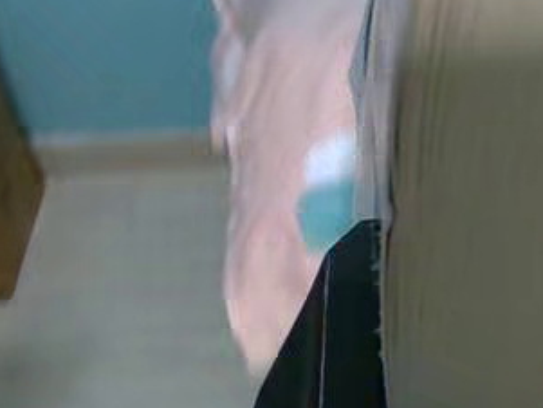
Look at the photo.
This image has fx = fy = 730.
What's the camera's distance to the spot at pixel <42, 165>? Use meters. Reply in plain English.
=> The depth of the spot at pixel <42, 165> is 1.076 meters.
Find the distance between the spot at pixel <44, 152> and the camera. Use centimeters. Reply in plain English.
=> The camera sees the spot at pixel <44, 152> at a depth of 106.1 centimeters.
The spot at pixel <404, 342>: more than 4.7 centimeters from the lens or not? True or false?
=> True.
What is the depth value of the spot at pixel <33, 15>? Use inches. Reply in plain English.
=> The z-distance from the camera to the spot at pixel <33, 15> is 35.2 inches.
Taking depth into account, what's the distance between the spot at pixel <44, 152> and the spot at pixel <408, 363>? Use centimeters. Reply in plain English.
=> The actual distance between the spot at pixel <44, 152> and the spot at pixel <408, 363> is close to 105.5 centimeters.
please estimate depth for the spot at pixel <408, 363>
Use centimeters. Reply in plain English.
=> The spot at pixel <408, 363> appears at a camera distance of 6.1 centimeters.
